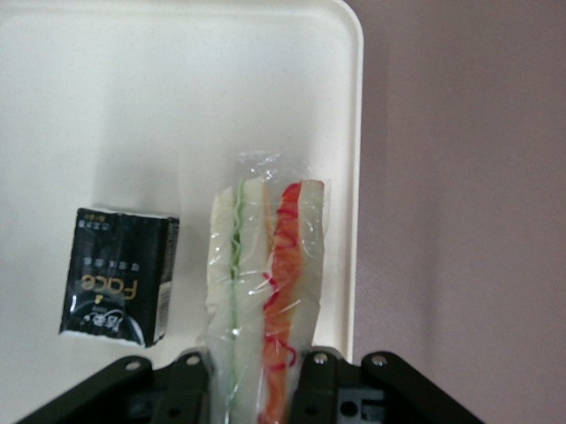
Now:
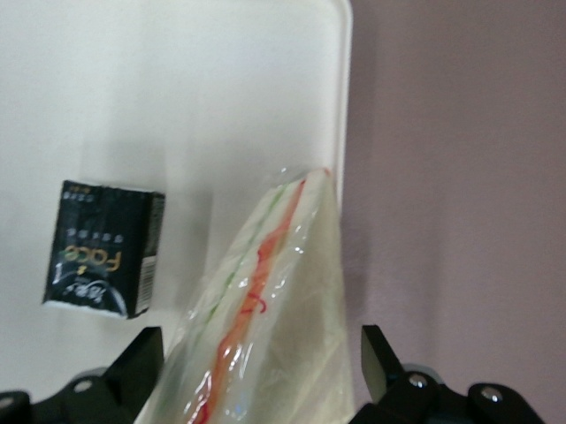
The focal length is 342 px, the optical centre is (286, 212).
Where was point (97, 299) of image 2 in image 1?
[115, 329]
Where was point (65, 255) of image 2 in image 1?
[81, 285]
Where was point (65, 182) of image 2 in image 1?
[80, 210]
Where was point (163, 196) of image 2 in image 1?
[177, 221]
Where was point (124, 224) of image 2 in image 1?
[140, 252]
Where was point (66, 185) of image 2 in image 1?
[81, 214]
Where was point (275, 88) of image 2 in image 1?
[287, 109]
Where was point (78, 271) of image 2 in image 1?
[94, 301]
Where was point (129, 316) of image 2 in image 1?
[147, 345]
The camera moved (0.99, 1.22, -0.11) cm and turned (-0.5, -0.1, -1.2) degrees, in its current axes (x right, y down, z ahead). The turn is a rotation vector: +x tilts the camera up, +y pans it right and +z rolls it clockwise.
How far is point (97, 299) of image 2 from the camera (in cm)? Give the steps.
In image 1: (115, 329)
Lens distortion: small
Without the rotation = (115, 329) rotated by (0.5, 0.1, 1.2) degrees = (114, 322)
Shift in y = 322 - 299 = 23 px
Pixels from centre = 322 - 212 = 110 px
Depth = (focal length * move down - pixels from centre * move ahead) / shift = (342 * 1.22 - 110 * (-0.11)) / 23 = (417.24 - (-12.1)) / 23 = 429.34 / 23 = 18.7 cm
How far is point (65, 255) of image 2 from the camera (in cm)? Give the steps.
In image 1: (81, 285)
Lens distortion: small
Without the rotation = (81, 285) rotated by (0.5, 0.1, 1.2) degrees = (81, 278)
Shift in y = 278 - 255 = 23 px
Pixels from centre = 278 - 212 = 66 px
Depth = (focal length * move down - pixels from centre * move ahead) / shift = (342 * 1.22 - 66 * (-0.11)) / 23 = (417.24 - (-7.26)) / 23 = 424.5 / 23 = 18.5 cm
